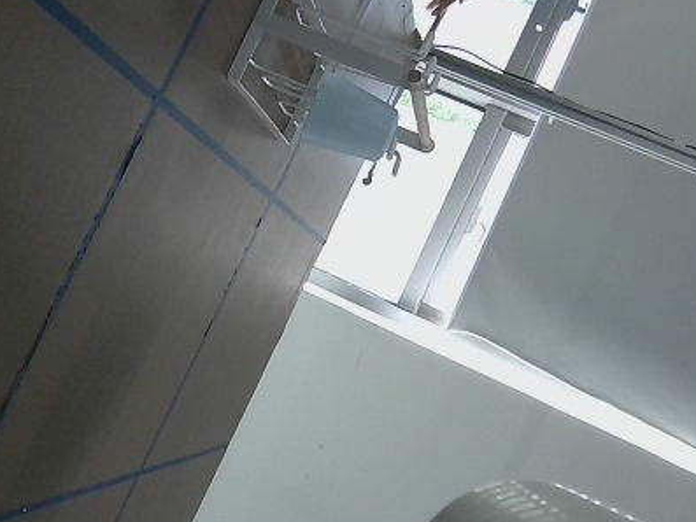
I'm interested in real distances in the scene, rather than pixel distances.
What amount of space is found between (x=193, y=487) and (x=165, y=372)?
434 millimetres

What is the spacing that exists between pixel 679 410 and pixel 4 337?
2269 mm

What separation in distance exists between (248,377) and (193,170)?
621 millimetres

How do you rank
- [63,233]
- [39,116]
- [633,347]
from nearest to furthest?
[39,116] < [63,233] < [633,347]

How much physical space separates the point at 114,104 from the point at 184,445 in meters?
0.69

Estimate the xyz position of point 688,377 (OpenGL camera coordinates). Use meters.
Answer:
(1.033, -0.354, -2.467)

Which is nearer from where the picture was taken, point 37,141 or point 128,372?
point 37,141

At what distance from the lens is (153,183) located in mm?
738

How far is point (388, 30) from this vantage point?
124.8 centimetres

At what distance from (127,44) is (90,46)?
45 mm

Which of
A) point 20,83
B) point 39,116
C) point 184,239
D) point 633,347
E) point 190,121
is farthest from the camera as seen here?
point 633,347

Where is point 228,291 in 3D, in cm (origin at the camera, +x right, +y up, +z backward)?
(-15.7, -4.0, -107.6)

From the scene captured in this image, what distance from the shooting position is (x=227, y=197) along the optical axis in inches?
36.38

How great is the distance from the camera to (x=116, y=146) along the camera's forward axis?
65.3cm

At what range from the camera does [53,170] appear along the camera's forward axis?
1.926 feet

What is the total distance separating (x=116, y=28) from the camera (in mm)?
584

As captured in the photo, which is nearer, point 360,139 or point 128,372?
point 360,139

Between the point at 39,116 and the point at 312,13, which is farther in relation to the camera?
the point at 312,13

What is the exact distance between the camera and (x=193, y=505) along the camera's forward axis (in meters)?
1.39

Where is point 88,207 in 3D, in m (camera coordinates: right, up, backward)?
(-0.207, 0.043, -0.652)

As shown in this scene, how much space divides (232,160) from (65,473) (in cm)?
37.0

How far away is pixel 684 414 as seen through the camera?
96.77 inches

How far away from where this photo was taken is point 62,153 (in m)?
0.59
